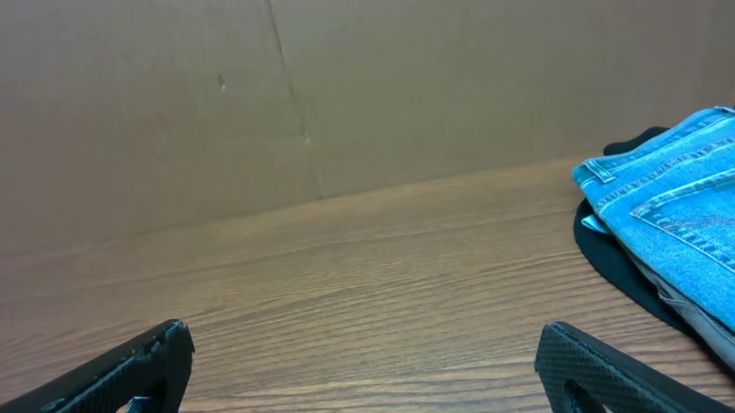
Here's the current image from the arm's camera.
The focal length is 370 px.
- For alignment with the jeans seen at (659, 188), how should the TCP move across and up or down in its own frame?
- Right: 11.5 inches, down: 2.6 inches.
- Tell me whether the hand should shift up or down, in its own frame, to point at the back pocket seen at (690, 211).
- Down.
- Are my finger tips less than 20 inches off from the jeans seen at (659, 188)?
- Yes.
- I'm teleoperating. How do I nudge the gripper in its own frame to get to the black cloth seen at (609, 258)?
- Right: 9.3 inches, down: 4.9 inches, forward: 9.2 inches.
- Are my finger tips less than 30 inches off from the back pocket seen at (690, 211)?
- Yes.
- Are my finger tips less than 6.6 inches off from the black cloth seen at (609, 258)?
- No.
